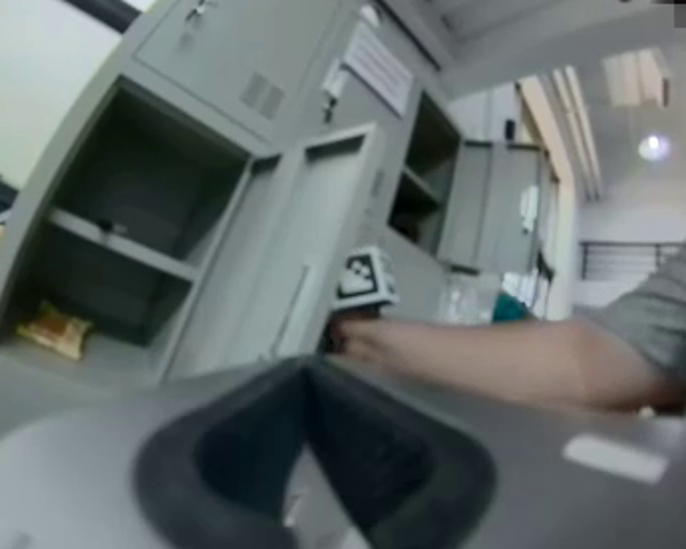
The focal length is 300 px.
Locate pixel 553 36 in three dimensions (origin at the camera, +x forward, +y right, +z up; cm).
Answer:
(102.7, 107.6, 106.5)

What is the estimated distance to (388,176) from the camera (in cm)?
66.2

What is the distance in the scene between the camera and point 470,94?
1579 millimetres

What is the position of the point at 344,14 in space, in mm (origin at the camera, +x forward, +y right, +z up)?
(520, 23, 579)

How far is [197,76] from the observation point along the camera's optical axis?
356mm

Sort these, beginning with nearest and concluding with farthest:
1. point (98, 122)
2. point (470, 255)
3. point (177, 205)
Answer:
point (98, 122), point (177, 205), point (470, 255)

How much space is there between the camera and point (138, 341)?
601mm

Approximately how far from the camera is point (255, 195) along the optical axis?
1.369ft

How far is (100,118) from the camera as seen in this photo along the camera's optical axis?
31.3 cm

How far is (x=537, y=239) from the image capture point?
76.4 centimetres

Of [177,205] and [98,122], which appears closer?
[98,122]

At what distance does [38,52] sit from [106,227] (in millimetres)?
1034

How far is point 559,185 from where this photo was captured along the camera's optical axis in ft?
16.20

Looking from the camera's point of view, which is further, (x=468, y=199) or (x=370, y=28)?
(x=468, y=199)

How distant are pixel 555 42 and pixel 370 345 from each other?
170.4 cm

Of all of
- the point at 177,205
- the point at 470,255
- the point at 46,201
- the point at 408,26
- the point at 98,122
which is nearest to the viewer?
the point at 46,201

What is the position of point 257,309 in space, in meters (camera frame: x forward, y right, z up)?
(0.320, -0.091, -0.040)

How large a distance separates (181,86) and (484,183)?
2.726ft

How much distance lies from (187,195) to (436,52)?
5.214 feet

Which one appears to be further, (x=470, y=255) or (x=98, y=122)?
(x=470, y=255)

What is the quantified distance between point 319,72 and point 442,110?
1.536 ft

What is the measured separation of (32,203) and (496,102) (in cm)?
288.7

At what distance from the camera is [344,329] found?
1.220 ft
